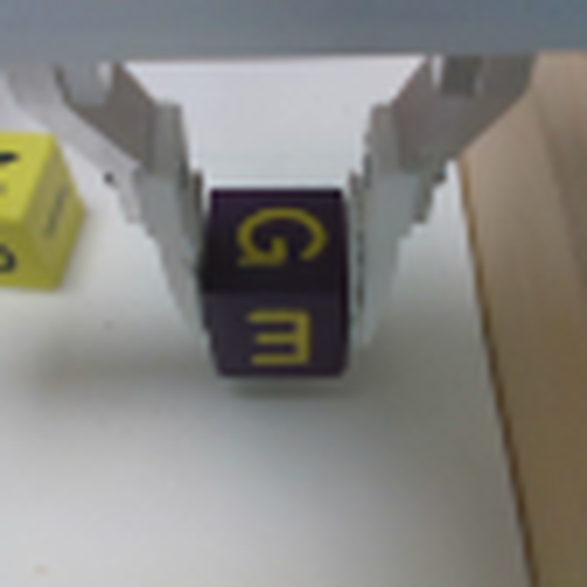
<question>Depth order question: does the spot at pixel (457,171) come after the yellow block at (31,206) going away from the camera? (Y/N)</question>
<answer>Y.</answer>
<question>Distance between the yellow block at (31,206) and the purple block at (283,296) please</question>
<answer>8.0 cm.</answer>
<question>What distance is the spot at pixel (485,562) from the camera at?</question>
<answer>18.5 cm.</answer>
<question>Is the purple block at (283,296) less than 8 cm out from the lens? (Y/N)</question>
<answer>N.</answer>
